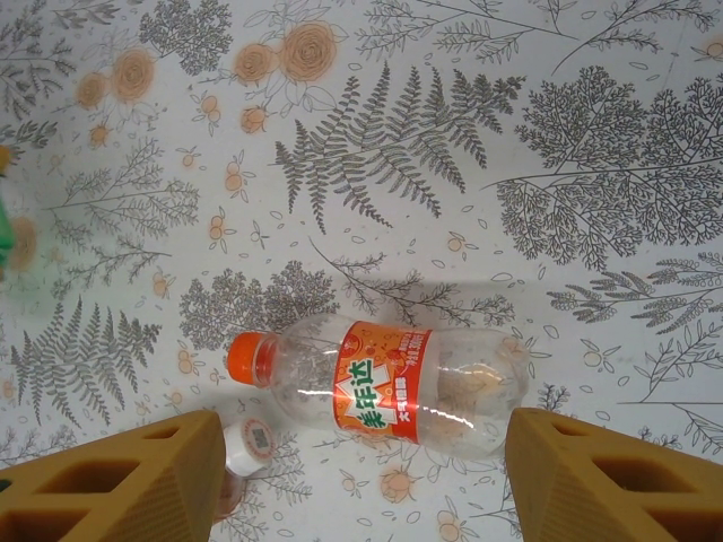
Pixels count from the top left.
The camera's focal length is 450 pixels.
### How far back from the lens is the spot at (586, 116) (metres)?
It's 0.236 metres away.

### The spot at (659, 456) and the orange label at (384, 378): which one is nearer to the camera?
The spot at (659, 456) is closer.

### Depth check: which is nearer the camera, the spot at (347, 119) or the spot at (552, 320)?
I'd say the spot at (552, 320).

### What distance separates the spot at (568, 512) from the orange label at (384, 378) (metres)?
About 0.140 metres, straight-line.

### Is the spot at (568, 512) or the spot at (219, 58) the nearer one?
The spot at (568, 512), it seems.

### Is the gap between the camera and the spot at (175, 31) smaller than 0.2 metres? True or false?
False.

